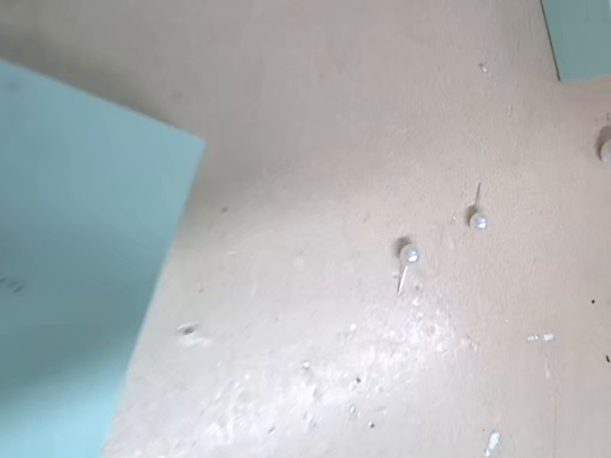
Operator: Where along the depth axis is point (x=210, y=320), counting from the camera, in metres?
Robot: 0.180
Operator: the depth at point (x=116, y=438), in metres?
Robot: 0.177
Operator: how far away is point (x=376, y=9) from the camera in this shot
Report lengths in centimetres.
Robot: 18.3
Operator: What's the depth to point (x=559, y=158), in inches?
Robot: 8.3
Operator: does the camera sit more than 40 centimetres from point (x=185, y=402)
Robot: No
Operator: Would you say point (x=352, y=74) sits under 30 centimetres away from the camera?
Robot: Yes
